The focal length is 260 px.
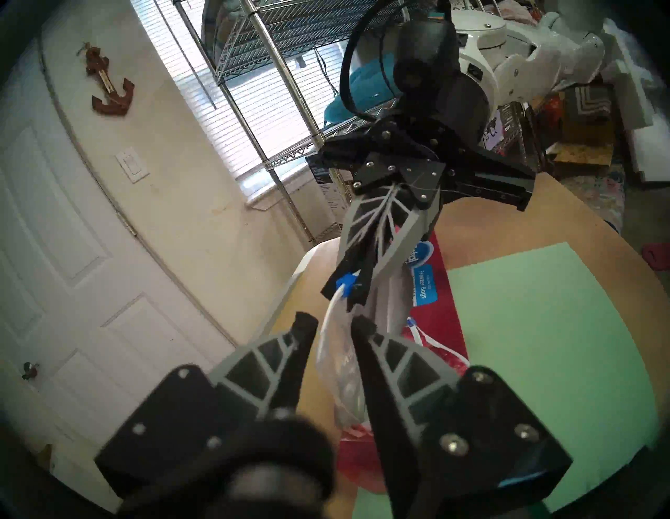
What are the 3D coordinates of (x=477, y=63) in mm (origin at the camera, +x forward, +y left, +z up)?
(166, -110, 149)

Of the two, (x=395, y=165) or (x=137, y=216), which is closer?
(x=395, y=165)

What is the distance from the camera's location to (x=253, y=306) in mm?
1122

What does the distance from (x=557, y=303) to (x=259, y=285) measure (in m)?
1.062

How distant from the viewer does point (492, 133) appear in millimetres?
1087

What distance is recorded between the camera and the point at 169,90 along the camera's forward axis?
0.800m

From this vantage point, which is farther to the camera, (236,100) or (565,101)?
(565,101)

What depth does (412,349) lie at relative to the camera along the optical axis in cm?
9.2

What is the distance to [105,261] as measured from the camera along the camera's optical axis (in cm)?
81.3

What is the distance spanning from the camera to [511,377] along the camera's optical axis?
0.175 metres

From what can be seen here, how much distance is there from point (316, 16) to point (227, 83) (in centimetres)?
46.9

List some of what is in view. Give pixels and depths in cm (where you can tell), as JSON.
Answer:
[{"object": "red freezer-bag box", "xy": [439, 285]}, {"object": "clear ziplock bag", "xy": [338, 366]}, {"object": "zipper", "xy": [347, 283], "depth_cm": 13.2}]

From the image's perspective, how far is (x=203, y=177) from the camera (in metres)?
0.925

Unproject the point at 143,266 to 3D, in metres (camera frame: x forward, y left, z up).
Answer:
(0.888, 0.718, -0.030)

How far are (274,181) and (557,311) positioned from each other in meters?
0.984

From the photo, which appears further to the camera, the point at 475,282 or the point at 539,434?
the point at 475,282

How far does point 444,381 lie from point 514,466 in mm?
32

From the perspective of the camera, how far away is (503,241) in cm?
30.8
